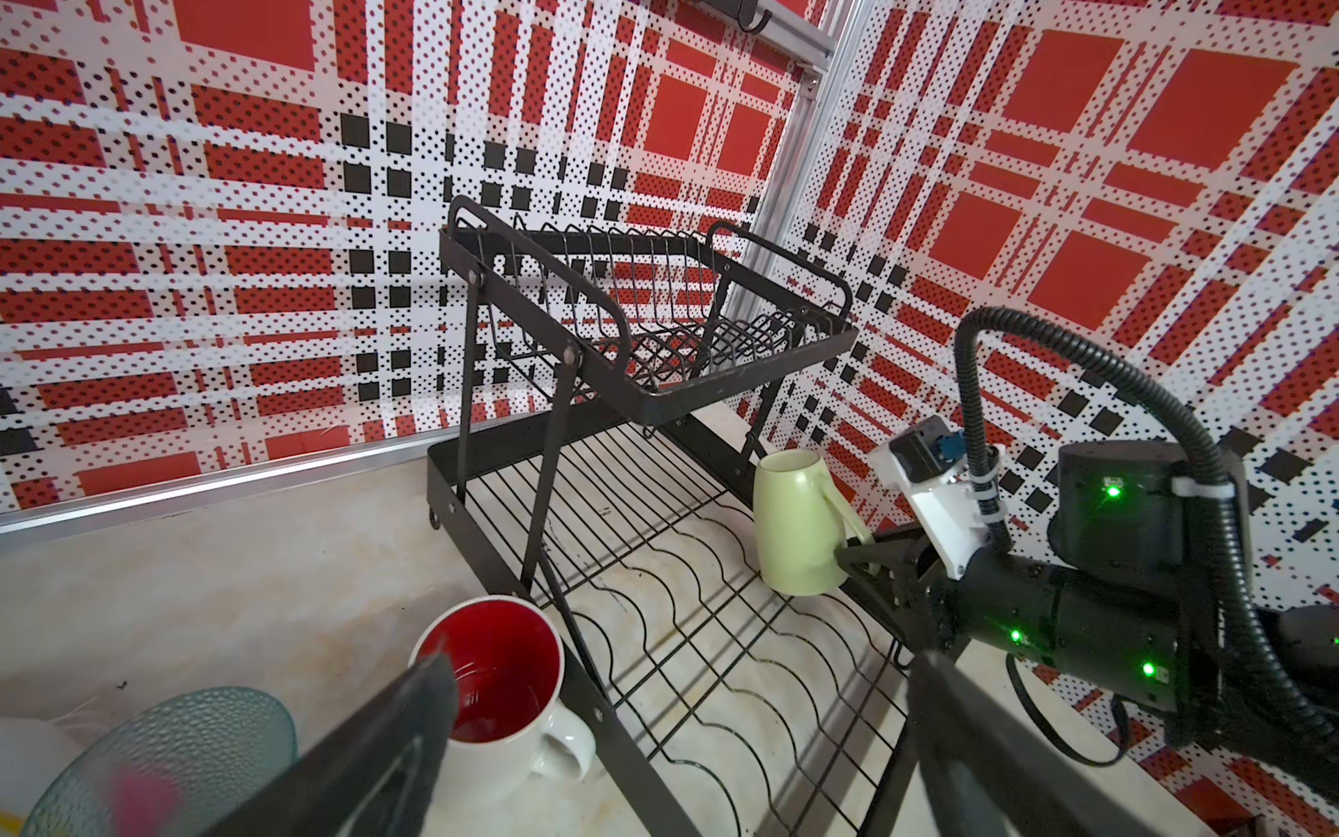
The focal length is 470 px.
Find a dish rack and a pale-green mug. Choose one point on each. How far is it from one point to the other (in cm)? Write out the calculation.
Dish rack: at (736, 690), depth ≈ 38.0 cm
Pale-green mug: at (806, 515), depth ≈ 40.5 cm
Offset in the image plane ≈ 14.2 cm
Depth offset = 40.5 - 38.0 = 2.5 cm
Straight-line distance = √(offset in the image plane² + depth offset²) = √(14.2² + 2.5²) = 14.4 cm
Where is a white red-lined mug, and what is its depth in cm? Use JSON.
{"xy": [523, 675], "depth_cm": 31.9}
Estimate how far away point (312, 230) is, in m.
0.385
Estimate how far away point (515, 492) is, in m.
0.482
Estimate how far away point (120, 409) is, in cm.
37.0
